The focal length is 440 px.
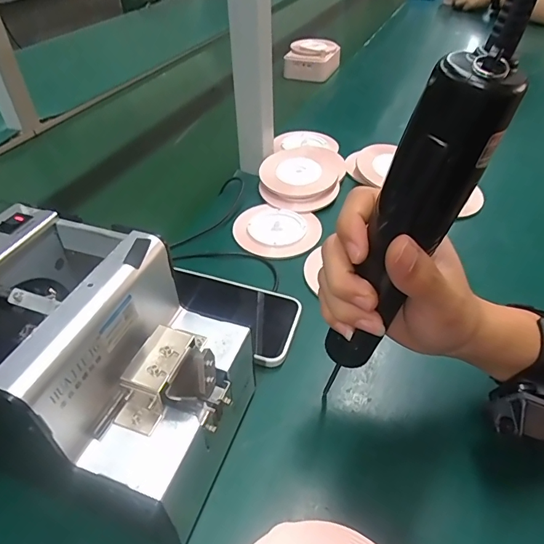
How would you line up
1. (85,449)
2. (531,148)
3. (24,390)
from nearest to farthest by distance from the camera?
(24,390) < (85,449) < (531,148)

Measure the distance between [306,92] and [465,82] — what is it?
2.647 ft

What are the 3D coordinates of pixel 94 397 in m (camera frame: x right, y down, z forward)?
(-0.105, 0.074, 0.258)

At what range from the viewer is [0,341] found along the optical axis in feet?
0.956

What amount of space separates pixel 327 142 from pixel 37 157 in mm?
498

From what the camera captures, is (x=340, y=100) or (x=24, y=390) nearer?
(x=24, y=390)

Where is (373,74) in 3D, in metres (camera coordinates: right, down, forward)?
(0.238, -0.465, 1.027)

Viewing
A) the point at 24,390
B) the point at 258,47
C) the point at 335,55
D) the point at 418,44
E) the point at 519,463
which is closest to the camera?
the point at 24,390

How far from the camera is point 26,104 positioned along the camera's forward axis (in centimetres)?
71.8

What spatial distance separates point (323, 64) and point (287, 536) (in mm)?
850

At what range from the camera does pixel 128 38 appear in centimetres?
134.0

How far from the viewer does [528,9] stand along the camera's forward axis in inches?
6.45

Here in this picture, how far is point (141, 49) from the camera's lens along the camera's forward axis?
138.5 cm

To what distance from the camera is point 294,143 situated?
661 millimetres

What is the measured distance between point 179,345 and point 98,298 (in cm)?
5.7

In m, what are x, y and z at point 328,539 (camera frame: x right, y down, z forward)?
(0.031, 0.146, 0.239)

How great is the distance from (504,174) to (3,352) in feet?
2.049

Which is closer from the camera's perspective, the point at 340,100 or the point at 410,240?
the point at 410,240

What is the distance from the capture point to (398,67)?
1071mm

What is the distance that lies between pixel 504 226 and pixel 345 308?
1.189ft

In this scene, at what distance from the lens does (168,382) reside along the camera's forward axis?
0.833 feet

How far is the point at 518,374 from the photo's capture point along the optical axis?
11.67 inches

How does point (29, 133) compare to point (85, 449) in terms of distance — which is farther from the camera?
point (29, 133)
